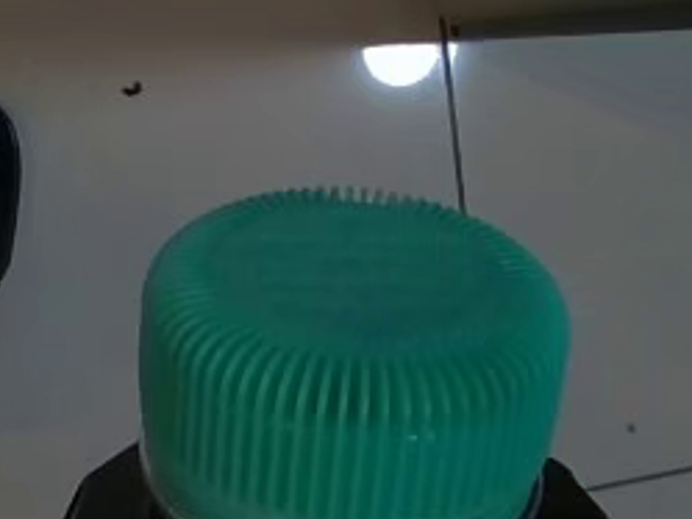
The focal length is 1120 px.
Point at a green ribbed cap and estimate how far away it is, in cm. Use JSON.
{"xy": [357, 351], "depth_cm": 6.8}
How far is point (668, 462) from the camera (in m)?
0.757
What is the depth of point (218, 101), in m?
0.670
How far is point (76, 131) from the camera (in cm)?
66.7
